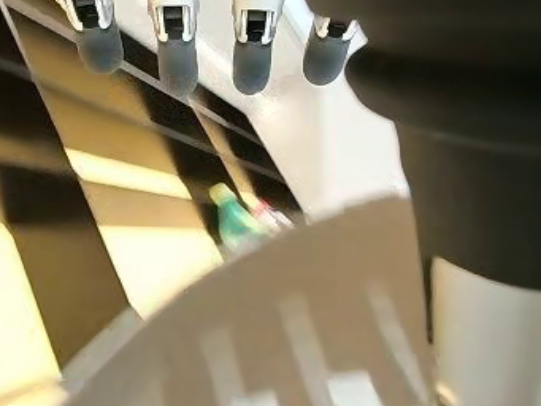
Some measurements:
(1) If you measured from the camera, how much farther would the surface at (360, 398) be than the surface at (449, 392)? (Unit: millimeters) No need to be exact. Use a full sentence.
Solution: Compared with the surface at (449, 392), the surface at (360, 398) is farther from the lens by 72 millimetres.
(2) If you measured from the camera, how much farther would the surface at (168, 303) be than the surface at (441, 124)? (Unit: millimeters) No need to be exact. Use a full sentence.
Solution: Compared with the surface at (441, 124), the surface at (168, 303) is farther from the lens by 83 millimetres.
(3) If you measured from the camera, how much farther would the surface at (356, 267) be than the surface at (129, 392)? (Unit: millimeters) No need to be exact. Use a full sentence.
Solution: Compared with the surface at (129, 392), the surface at (356, 267) is farther from the lens by 22 millimetres.
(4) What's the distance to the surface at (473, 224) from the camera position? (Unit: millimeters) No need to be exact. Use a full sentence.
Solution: From the lens, the surface at (473, 224) is about 68 millimetres away.
